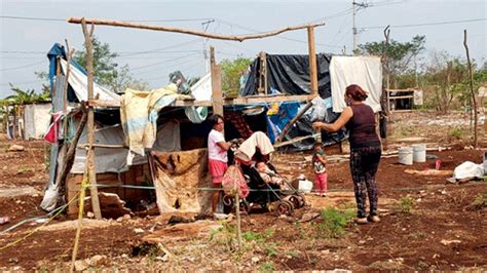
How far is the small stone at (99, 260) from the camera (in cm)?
550.0
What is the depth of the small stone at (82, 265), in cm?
537.9
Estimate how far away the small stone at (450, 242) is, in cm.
581.6
